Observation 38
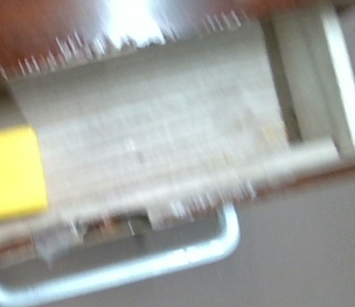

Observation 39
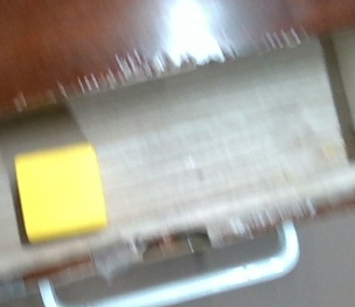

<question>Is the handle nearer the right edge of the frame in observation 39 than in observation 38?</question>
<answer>yes</answer>
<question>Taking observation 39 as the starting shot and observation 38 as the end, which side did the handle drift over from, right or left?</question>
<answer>right</answer>
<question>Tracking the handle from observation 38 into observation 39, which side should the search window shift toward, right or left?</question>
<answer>right</answer>
